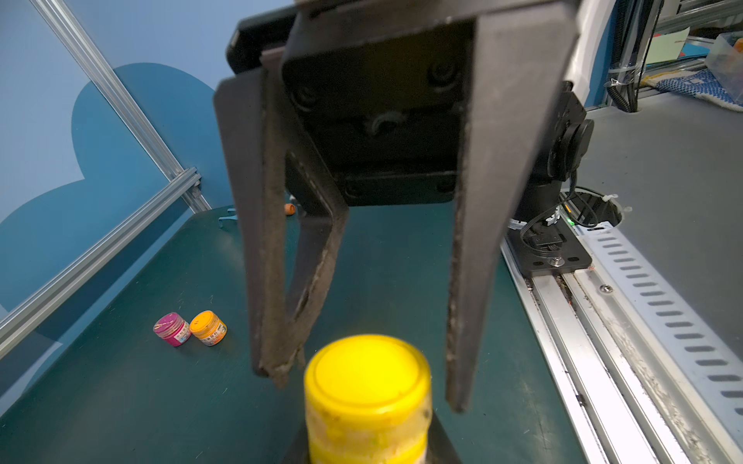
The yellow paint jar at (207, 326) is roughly 4.3 cm across.
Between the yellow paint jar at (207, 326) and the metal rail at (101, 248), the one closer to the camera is the yellow paint jar.
